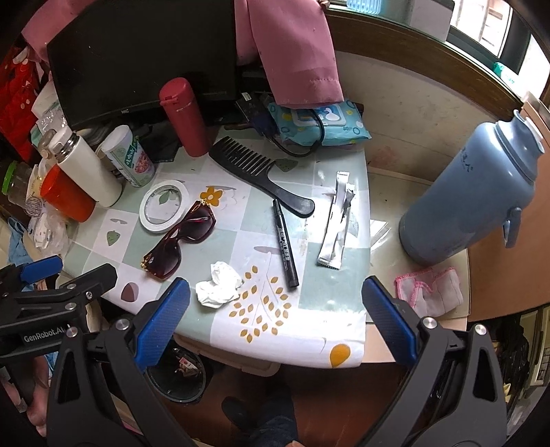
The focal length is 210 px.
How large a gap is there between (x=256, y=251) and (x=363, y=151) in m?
0.27

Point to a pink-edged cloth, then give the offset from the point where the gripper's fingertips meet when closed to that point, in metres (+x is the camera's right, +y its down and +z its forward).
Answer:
(430,291), offset (0.324, 0.112, 0.213)

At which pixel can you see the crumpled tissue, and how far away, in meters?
[218,289], 0.261 meters

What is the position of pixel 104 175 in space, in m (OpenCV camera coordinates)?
(-0.331, -0.086, 0.306)

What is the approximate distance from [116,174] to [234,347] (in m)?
0.45

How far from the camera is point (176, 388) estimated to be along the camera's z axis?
1.869 ft

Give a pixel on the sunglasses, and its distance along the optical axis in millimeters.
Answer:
[179, 241], 313 millimeters

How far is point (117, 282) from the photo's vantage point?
278 mm

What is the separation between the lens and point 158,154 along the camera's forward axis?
391 mm

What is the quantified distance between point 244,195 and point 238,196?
0.034ft

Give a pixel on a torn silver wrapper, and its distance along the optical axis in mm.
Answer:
(335, 227), 298 mm

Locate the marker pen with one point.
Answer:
[285, 244]

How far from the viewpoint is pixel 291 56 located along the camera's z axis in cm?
23.4

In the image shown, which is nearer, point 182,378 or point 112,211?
point 112,211

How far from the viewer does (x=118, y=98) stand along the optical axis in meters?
0.30

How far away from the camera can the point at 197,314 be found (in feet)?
0.84

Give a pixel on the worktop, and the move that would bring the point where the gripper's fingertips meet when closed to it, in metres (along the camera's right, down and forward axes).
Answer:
[292, 330], offset (0.020, 0.102, 0.113)

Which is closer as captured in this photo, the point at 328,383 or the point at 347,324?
the point at 347,324

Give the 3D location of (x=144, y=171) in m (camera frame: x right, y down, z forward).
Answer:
(-0.254, -0.095, 0.348)

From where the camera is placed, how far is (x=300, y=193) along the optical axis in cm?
34.0

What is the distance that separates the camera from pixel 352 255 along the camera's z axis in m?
0.29

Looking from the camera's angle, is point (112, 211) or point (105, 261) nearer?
point (105, 261)

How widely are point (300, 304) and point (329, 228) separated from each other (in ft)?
0.38
